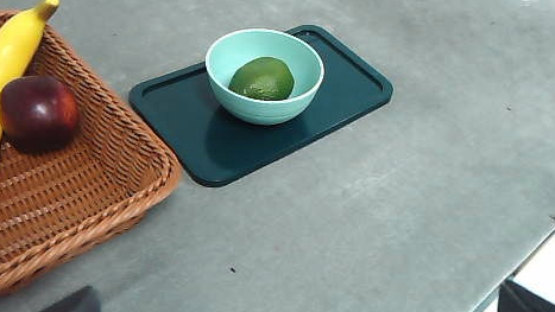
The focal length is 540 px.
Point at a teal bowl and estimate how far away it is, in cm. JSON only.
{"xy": [224, 86], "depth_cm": 56.6}
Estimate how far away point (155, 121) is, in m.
0.55
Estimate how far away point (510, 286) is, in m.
0.12
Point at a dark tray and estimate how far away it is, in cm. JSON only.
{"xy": [344, 88], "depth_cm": 62.4}
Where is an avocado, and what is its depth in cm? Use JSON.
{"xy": [263, 78], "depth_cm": 55.7}
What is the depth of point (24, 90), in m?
0.46
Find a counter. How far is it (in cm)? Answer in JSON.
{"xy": [412, 228], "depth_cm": 50.4}
